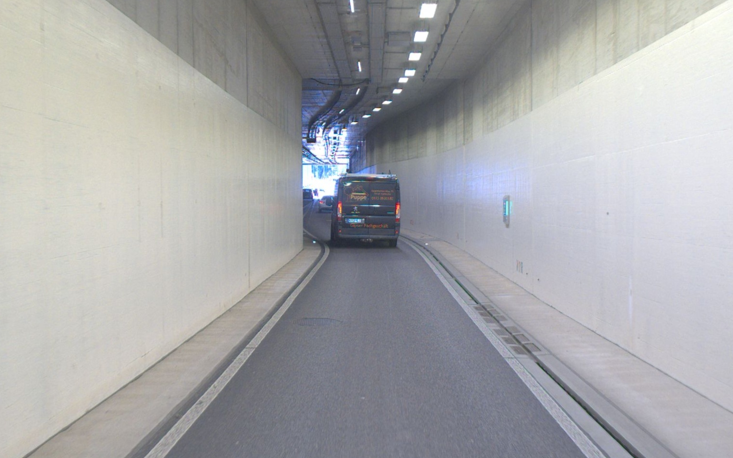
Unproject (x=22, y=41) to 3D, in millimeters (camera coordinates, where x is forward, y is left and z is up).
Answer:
(4736, 2078, 1083)

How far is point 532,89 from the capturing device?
13.1 meters

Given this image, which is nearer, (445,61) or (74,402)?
(74,402)

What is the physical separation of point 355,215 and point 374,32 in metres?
8.95

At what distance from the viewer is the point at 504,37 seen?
1611 centimetres

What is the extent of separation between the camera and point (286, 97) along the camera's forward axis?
19.0 meters

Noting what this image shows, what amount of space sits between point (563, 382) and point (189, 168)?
4.67m

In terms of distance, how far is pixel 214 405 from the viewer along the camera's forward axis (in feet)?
20.3

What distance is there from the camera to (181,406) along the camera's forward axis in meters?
6.08

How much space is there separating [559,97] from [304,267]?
8247 millimetres

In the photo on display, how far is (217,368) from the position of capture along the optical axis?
7.49 m

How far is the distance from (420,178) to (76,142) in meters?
27.5

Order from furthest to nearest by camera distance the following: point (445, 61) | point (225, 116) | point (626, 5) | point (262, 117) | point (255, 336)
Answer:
point (445, 61) → point (262, 117) → point (225, 116) → point (255, 336) → point (626, 5)

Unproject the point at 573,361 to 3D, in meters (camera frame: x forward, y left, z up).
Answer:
(7.78, -2.09, -1.28)

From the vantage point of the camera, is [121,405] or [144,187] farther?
[144,187]

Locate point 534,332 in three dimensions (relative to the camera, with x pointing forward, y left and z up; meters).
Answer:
(9.58, -2.09, -1.22)

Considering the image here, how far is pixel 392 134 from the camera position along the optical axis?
38.4m

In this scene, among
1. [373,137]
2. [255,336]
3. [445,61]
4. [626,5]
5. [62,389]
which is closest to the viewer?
[62,389]

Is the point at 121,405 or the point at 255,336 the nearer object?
the point at 121,405

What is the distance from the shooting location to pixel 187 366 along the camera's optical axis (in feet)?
24.5

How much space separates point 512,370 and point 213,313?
14.3 ft

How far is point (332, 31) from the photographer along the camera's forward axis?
50.4ft

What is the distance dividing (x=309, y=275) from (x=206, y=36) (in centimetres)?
740
